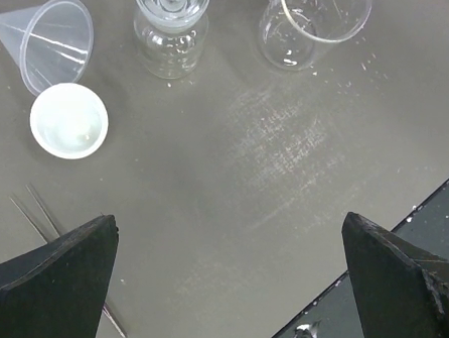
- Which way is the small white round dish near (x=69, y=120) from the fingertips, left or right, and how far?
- 100 millimetres left
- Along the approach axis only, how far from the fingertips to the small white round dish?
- 101 millimetres
